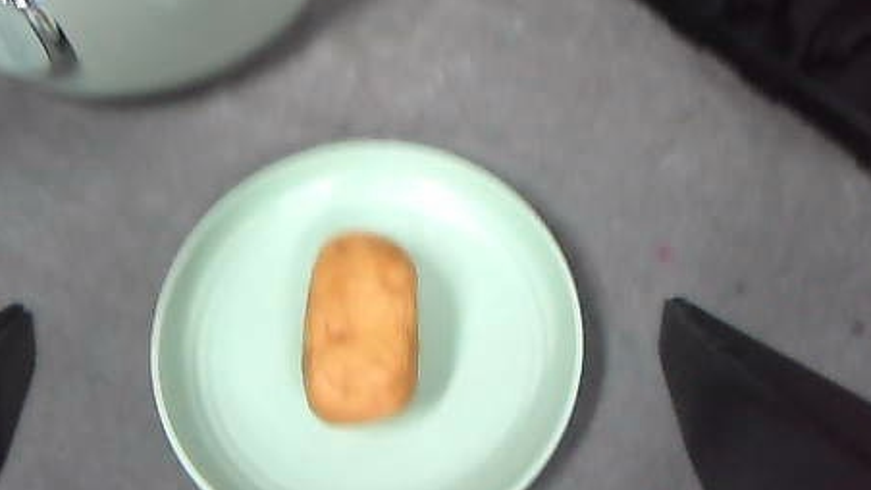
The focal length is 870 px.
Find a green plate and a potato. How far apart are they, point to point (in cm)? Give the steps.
Green plate: at (276, 435), depth ~ 40.1 cm
Potato: at (361, 326), depth ~ 37.7 cm
Gap across the image ~ 6.7 cm
Depth gap = 40.1 - 37.7 = 2.4 cm
Total distance = sqrt(gap across the image**2 + depth gap**2) = sqrt(6.7**2 + 2.4**2) = 7.1 cm
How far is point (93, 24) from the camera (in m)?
0.449
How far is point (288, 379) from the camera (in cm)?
41.5
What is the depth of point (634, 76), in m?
0.502
